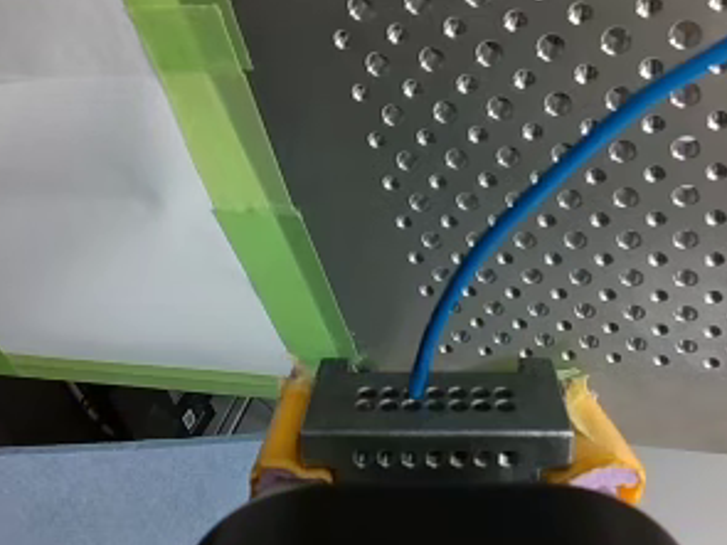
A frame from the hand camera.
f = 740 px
Between the point at 600,299 and the point at 651,55, which is further from where the shot was taken? Answer in JSON. Answer: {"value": "point at 600,299"}
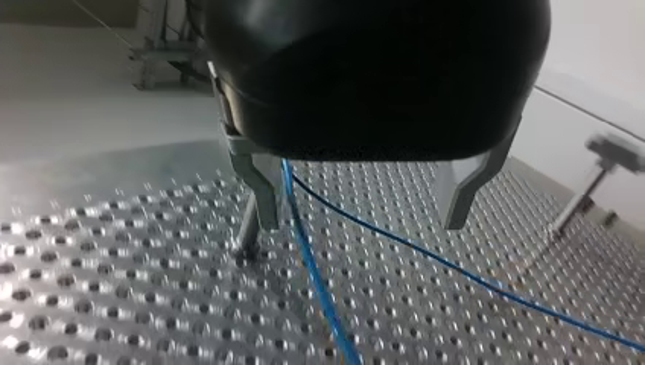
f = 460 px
Between the point at 158,122 and the perforated table at pixel 114,303, which is further from where the shot was taken? Answer in JSON. Answer: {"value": "point at 158,122"}
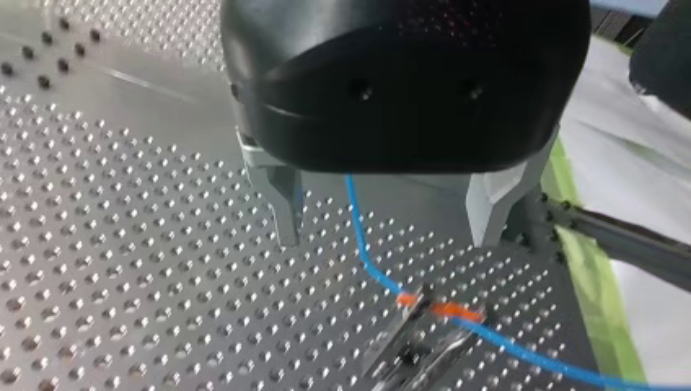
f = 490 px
Between the point at 51,31 and the point at 145,339, which is further from where the shot was taken? Answer in JSON. Answer: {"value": "point at 51,31"}
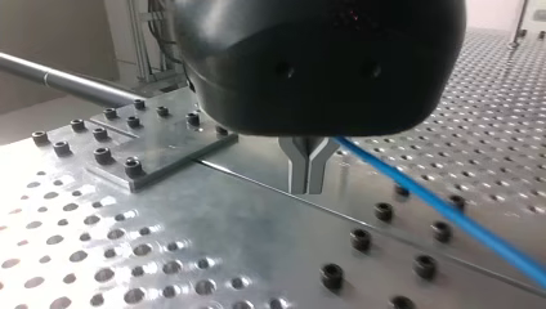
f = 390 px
Between the grey rod at pixel 63,80 and the bolted plate at pixel 155,151, which is further from where the shot was taken? Answer in JSON. Answer: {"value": "grey rod"}
